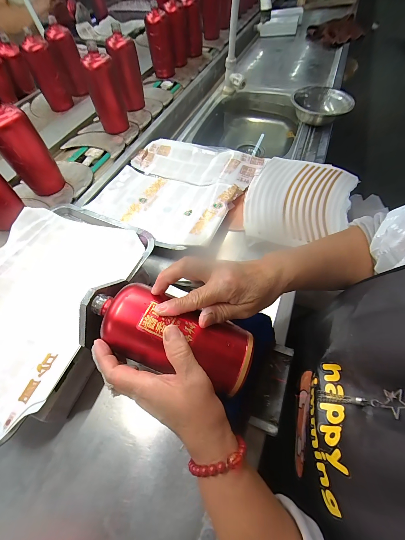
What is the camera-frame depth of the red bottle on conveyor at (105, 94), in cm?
64.2
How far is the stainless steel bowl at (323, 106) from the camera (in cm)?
67.1
